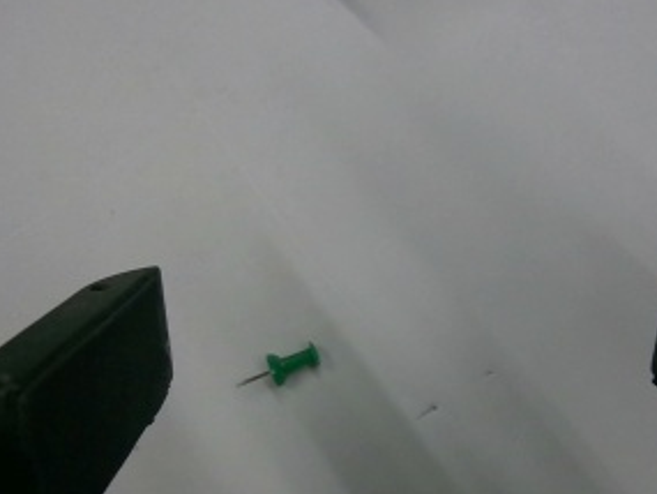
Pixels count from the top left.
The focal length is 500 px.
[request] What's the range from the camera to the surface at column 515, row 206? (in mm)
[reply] around 143 millimeters
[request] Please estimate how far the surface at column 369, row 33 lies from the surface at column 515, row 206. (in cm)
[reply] around 7.8 centimeters
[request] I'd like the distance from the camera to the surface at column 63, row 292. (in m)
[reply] around 0.156 meters
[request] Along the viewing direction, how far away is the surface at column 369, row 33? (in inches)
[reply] around 6.7 inches
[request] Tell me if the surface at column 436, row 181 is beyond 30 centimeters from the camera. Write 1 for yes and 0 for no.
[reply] 0
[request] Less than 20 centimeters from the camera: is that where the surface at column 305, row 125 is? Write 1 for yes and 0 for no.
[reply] 1
